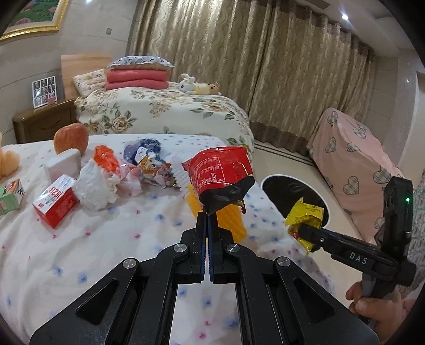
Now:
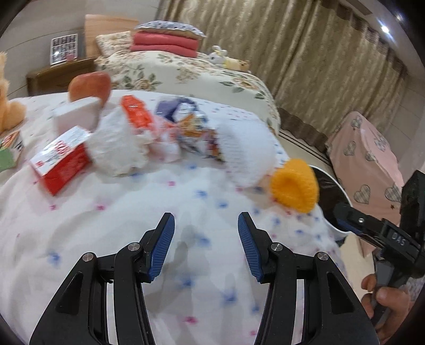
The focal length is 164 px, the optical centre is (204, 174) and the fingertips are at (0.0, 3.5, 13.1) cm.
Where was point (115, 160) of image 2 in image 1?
[94, 199]
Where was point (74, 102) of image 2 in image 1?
[59, 154]
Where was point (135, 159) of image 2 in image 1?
[108, 196]
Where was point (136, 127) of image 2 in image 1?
[107, 171]
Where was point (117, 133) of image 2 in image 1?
[93, 179]
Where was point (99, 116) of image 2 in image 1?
[80, 164]
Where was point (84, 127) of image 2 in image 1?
[70, 175]
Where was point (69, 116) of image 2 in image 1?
[57, 167]
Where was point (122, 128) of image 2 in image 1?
[95, 175]
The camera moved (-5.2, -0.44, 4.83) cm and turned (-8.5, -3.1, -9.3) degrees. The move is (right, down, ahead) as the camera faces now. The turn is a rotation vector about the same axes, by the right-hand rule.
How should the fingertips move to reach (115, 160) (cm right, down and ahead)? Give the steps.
Same point in image 1: (94, 199)
Lens distortion: too large to triangulate
Depth ≈ 15.0 cm
Right of the camera ≈ -9.1 cm
Down from the camera ≈ -1.5 cm
Offset = (right, down, depth) - fingertips = (-9.1, -1.5, 15.0) - (0.0, 3.5, 13.1) = (-9.1, -5.0, 1.9) cm
If I closed now, would that point be between the fingertips? no
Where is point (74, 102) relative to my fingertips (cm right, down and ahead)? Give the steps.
Same point in image 1: (59, 154)
Lens distortion: too large to triangulate
Depth ≈ 16.5 cm
Right of the camera ≈ -19.1 cm
Down from the camera ≈ -10.5 cm
Offset = (right, down, depth) - fingertips = (-19.1, -10.5, 16.5) - (0.0, 3.5, 13.1) = (-19.1, -14.0, 3.4) cm
If I closed now, would that point be between the fingertips? no
